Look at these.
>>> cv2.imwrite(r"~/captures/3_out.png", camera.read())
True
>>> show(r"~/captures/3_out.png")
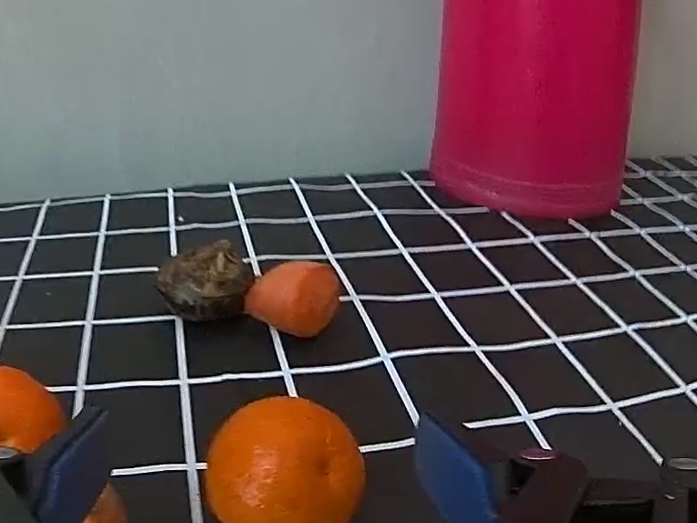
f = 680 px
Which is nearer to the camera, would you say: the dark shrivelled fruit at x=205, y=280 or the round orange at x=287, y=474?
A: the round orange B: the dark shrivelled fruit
A

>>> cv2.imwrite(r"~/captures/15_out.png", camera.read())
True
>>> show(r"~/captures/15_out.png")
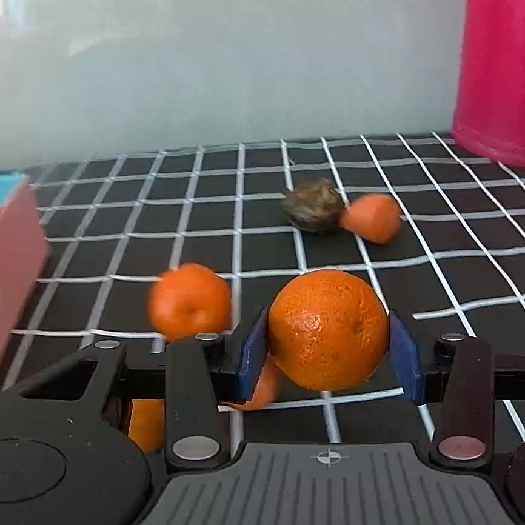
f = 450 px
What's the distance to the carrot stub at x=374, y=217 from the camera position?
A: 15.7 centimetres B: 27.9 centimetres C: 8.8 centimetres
B

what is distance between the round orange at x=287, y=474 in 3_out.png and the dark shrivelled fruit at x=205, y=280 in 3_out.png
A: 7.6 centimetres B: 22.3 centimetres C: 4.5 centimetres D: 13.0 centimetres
D

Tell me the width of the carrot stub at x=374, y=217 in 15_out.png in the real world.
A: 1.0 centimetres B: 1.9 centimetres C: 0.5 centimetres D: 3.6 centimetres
D

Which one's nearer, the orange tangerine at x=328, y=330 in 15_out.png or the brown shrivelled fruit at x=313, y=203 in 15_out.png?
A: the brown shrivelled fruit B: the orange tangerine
B

